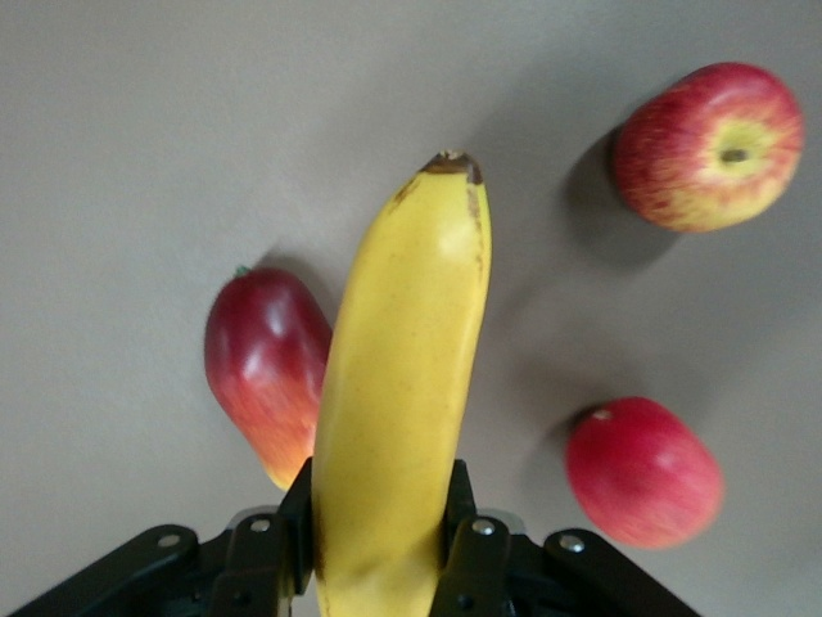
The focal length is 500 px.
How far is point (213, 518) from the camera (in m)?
0.311
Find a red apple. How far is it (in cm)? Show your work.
Pixel: (646, 481)
Edge pixels: (594, 523), (689, 428)
Apparent size = √((689 - 594)² + (523 - 428)²) = 134 px
Actual size ≈ 7.0 cm
Depth = focal length · actual size / apparent size = 500 · 7.0 / 134 = 26.1 cm
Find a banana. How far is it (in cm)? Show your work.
Pixel: (412, 309)
Edge pixels: (326, 373), (467, 396)
Apparent size = √((467 - 326)² + (396 - 373)²) = 143 px
Actual size ≈ 3.3 cm
Depth = focal length · actual size / apparent size = 500 · 3.3 / 143 = 11.5 cm
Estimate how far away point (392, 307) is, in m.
0.109
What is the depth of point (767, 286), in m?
0.296
